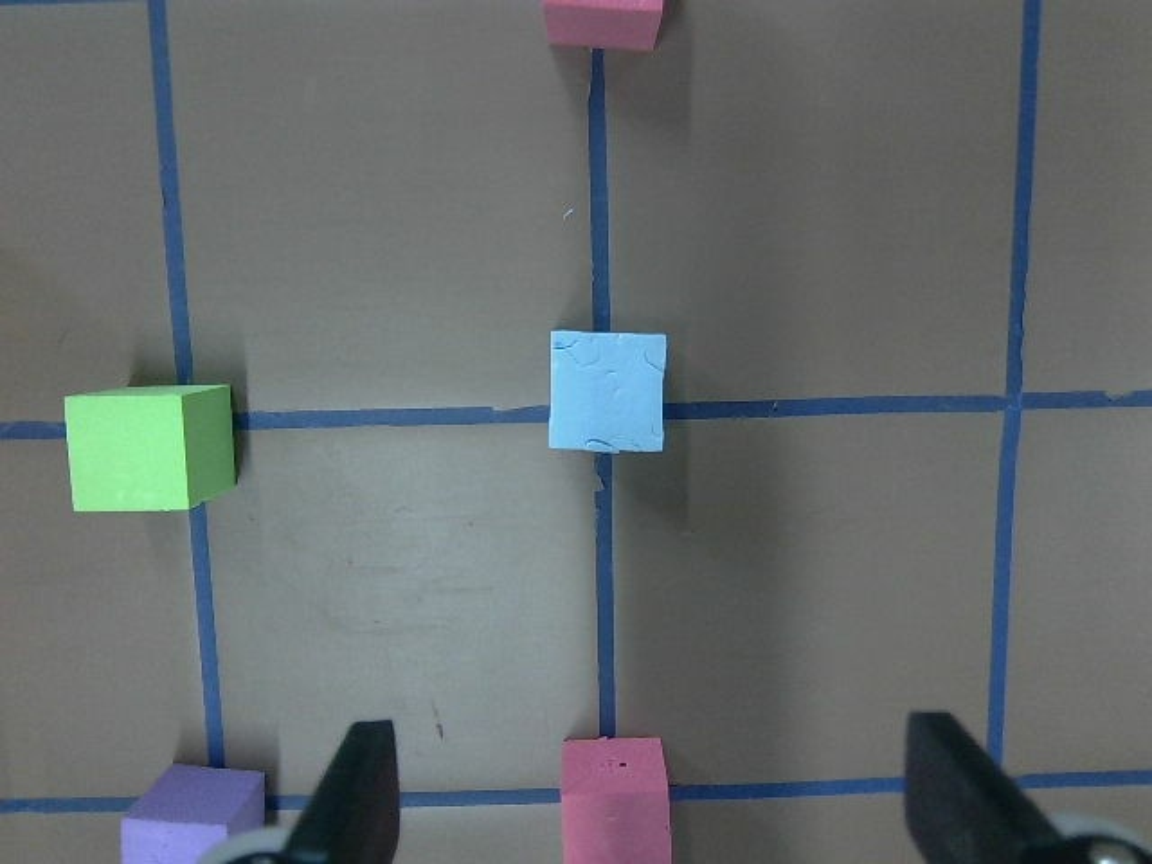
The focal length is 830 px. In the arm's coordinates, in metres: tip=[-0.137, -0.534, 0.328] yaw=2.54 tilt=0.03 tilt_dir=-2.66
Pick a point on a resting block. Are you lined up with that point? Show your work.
Resting block: pixel (150, 449)
Where the gripper would land: (597, 485)
Gap right in the picture ≈ -0.232 m
Gap up in the picture ≈ 0.034 m
Picture right, in the arm's axes = (cos(yaw), sin(yaw)) = (cos(2.54), sin(2.54)) = (-0.824, 0.566)
Picture up, in the arm's axes = (-sin(yaw), cos(yaw)) = (-0.566, -0.824)
Move = gap right · picture right + gap up · picture up = -0.232 · (-0.824, 0.566) + 0.034 · (-0.566, -0.824) = (0.172, -0.159) m
New position = tip + move = (-0.137, -0.534) + (0.172, -0.159) = (0.035, -0.693) m
Length of the move = √(0.172² + (-0.159)²) = 0.234 m
Lined up (within 0.02 m)? 0.234 ≥ 0.02, so no
